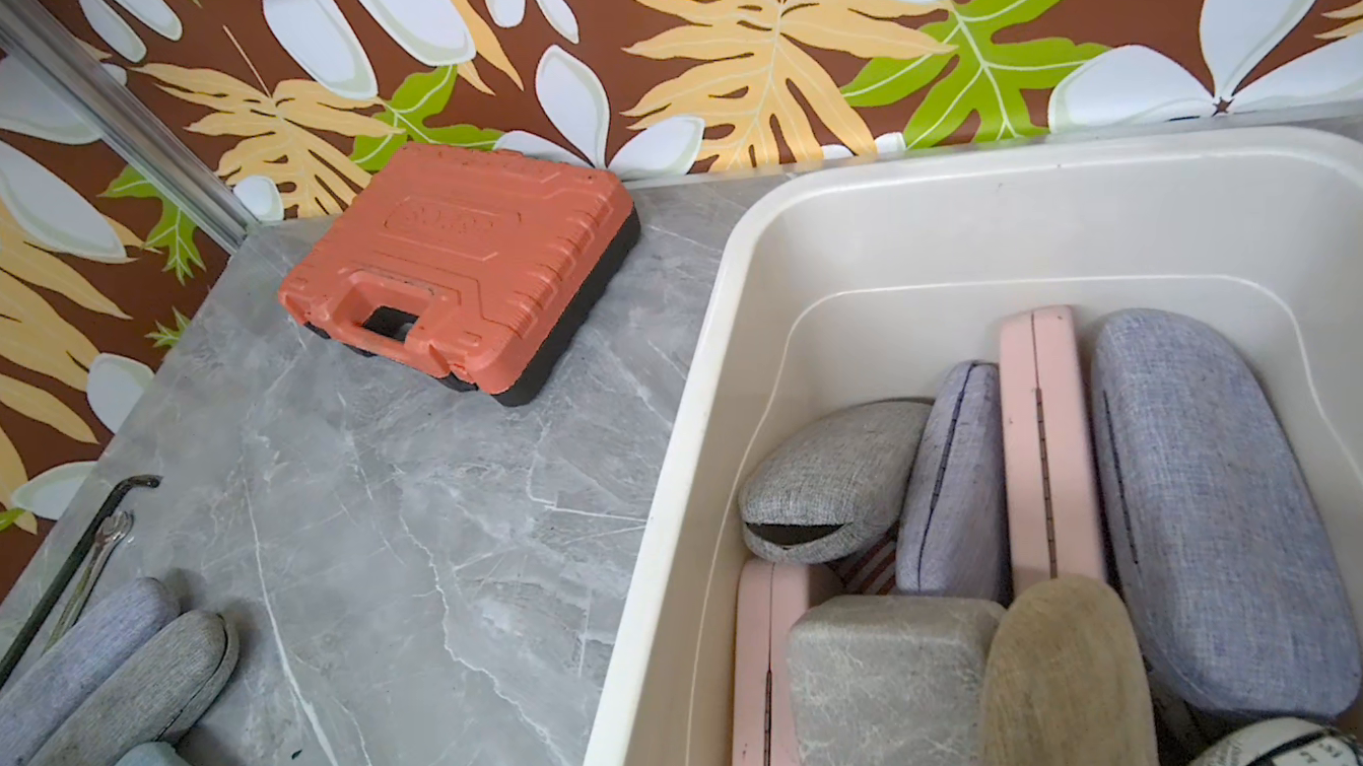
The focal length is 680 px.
Which side border of the image, right or left, has less space between it and the pink case at (1044,410)? Answer in JSON.
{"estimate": "right"}
If the camera pans right, will the grey felt case at (1240,613) drift toward the middle of the frame? Answer in JSON.
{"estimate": "yes"}
